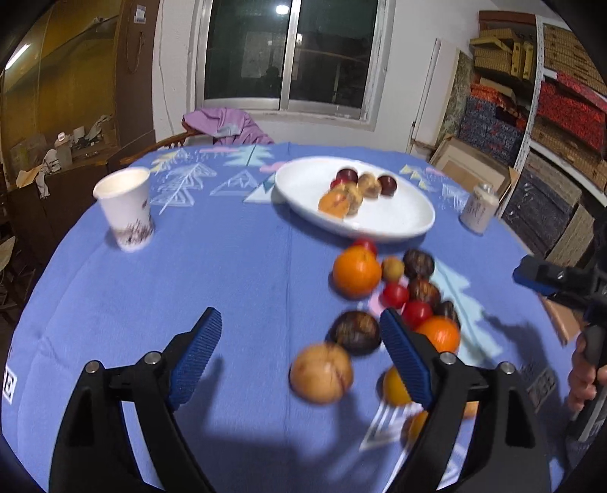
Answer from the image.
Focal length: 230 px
Is the paper cup at pixel (125, 212) at a shallower depth than the purple cloth at pixel (224, 125)? Return a boolean.
True
Would you say the tan fruit at pixel (321, 372) lies more than 30 centimetres from where the camera is? Return a boolean.
False
Tell me the distance between the camera and the drink can at pixel (478, 206).
33.8 centimetres.
